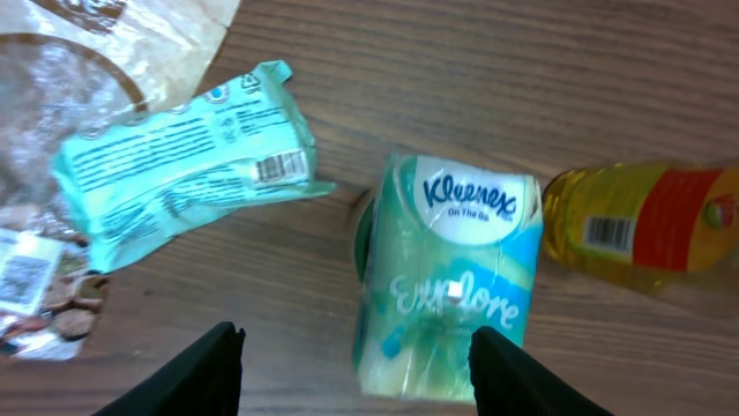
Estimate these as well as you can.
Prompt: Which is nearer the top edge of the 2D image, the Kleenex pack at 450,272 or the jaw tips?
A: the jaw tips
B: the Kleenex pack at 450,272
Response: B

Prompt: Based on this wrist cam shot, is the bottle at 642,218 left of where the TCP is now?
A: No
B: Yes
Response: A

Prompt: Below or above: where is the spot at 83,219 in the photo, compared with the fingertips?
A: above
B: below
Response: A

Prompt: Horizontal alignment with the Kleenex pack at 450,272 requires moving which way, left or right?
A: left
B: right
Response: B

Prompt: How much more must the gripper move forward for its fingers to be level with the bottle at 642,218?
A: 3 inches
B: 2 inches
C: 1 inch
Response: A

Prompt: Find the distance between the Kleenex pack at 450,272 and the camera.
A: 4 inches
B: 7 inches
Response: A

